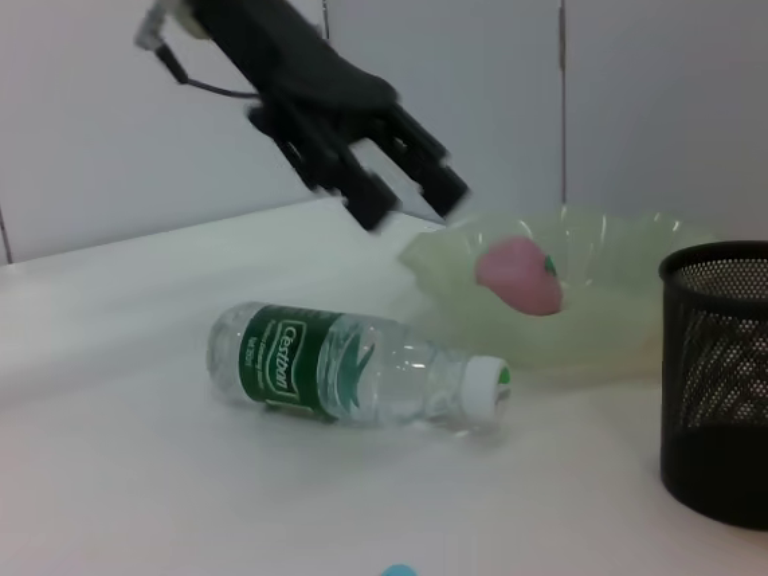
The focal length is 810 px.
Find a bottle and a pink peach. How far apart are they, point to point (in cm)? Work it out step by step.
Bottle: pixel (339, 367), depth ≈ 44.1 cm
Pink peach: pixel (520, 274), depth ≈ 56.8 cm
Offset across the image ≈ 13.4 cm
Depth offset = 56.8 - 44.1 = 12.7 cm
Distance = √(offset across the image² + depth offset²) = √(13.4² + 12.7²) = 18.5 cm
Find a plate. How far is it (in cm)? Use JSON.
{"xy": [607, 296], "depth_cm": 61.7}
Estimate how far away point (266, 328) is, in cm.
47.0
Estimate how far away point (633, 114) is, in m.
0.608
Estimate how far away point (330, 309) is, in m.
0.651
